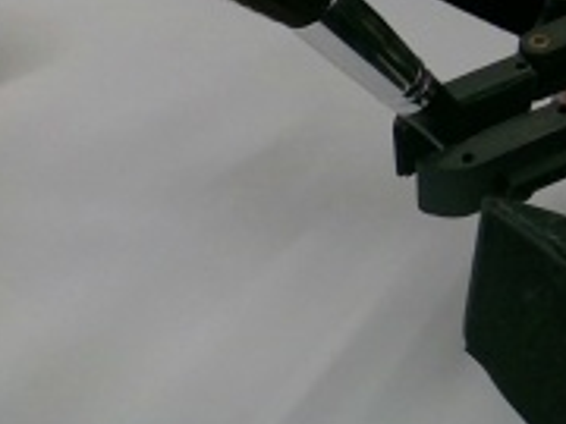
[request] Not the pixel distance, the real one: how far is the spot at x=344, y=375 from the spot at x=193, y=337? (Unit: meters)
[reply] 0.053 meters
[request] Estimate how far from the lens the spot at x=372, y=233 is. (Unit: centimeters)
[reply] 30.2 centimeters
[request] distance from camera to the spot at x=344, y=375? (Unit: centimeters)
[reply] 24.1 centimeters
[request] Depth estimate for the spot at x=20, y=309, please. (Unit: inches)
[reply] 8.4 inches
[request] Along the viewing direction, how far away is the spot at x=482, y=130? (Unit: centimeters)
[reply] 20.0 centimeters
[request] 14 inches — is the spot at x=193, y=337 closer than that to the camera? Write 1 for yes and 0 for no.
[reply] 1
